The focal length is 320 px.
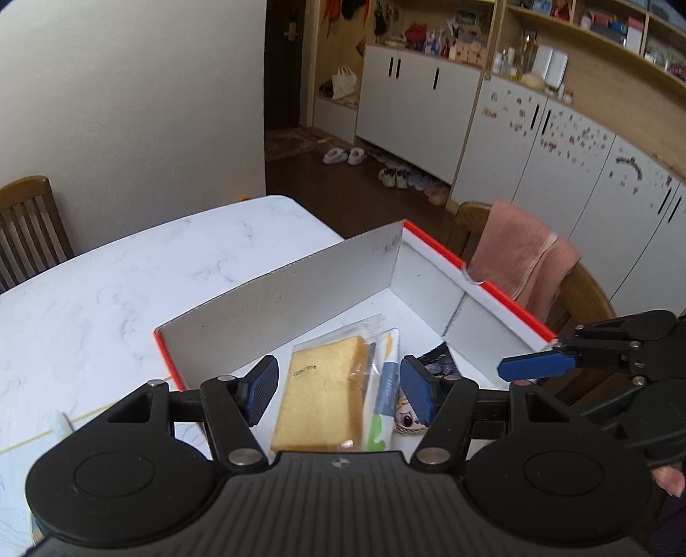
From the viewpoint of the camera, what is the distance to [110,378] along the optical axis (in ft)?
0.941

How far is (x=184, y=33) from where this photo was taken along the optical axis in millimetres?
724

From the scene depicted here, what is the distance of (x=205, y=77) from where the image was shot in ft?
2.906

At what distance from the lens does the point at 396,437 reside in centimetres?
28.4

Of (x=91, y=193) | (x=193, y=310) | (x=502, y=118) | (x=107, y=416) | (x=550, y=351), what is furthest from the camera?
(x=502, y=118)

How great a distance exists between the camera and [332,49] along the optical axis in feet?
7.575

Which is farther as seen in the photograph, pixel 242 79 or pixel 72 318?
pixel 242 79

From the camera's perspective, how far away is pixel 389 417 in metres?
0.241

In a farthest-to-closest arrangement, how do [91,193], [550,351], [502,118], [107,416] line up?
[502,118], [91,193], [550,351], [107,416]

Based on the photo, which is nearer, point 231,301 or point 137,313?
point 231,301

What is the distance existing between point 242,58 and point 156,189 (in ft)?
1.930

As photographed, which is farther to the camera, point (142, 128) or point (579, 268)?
point (142, 128)

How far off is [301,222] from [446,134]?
5.602 feet

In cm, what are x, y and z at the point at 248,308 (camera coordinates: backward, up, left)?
(-27.8, -2.0, 8.2)

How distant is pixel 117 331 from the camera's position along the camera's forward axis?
0.332 meters

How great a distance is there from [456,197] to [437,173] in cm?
22.0

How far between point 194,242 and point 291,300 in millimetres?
247

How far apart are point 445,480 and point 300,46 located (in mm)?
3220

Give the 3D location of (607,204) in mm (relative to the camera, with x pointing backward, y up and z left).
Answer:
(-1157, 408, -1345)

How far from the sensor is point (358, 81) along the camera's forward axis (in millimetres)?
2323

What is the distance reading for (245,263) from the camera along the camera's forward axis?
0.437 meters

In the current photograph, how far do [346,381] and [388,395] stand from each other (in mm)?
36

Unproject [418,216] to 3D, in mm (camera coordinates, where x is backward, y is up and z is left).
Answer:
(-1982, 445, -501)
